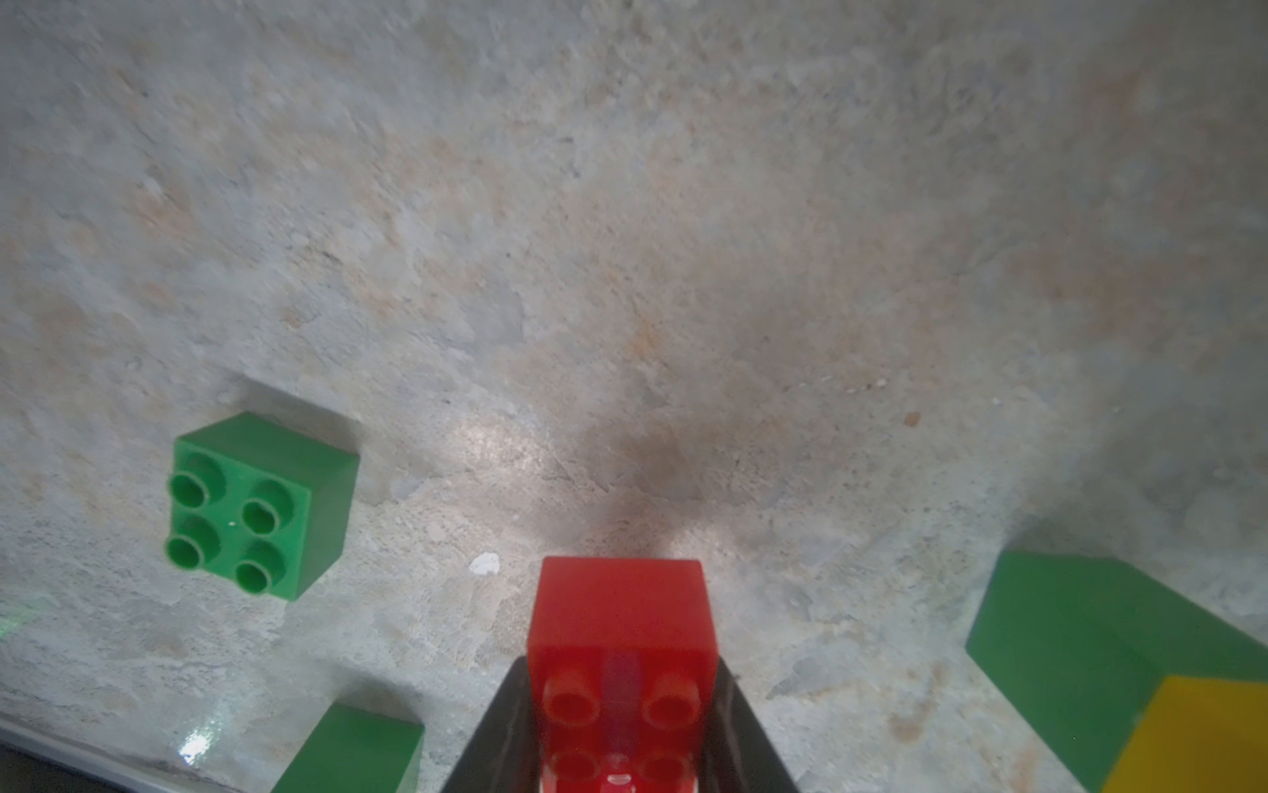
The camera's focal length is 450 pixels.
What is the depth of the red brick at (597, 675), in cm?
7.8
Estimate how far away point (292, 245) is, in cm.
10.7
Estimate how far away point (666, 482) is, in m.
0.12
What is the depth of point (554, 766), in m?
0.08
